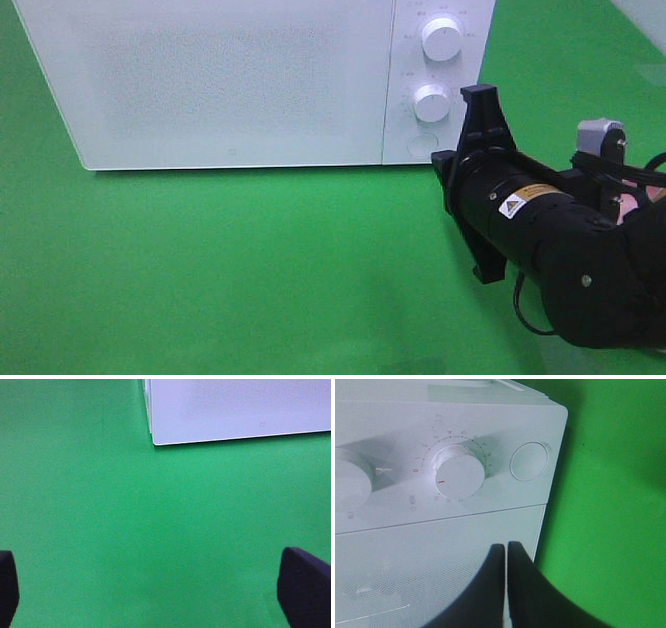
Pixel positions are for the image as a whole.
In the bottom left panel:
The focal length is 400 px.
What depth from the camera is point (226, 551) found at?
0.356 m

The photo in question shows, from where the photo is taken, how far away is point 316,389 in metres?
0.423

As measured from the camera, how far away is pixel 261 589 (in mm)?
333

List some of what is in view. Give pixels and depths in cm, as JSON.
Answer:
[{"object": "shut microwave", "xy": [249, 389], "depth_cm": 40.8}]

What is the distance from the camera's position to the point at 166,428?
417mm

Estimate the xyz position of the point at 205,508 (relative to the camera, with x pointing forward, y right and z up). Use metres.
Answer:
(0.389, 0.039, -0.004)

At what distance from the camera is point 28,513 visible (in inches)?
14.92

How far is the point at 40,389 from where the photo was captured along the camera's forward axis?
0.532 m

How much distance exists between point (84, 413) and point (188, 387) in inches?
6.39

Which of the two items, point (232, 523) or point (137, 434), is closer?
point (232, 523)

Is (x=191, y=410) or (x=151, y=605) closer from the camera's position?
(x=151, y=605)

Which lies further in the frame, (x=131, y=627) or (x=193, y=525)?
(x=193, y=525)

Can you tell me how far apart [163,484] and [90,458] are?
0.089 m

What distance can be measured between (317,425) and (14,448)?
340 millimetres

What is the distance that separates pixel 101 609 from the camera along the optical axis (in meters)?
0.316

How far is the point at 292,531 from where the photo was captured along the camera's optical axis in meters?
0.374

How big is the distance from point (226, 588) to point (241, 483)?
12.4cm

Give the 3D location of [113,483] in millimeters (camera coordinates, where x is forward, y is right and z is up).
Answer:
(409, -54, 21)
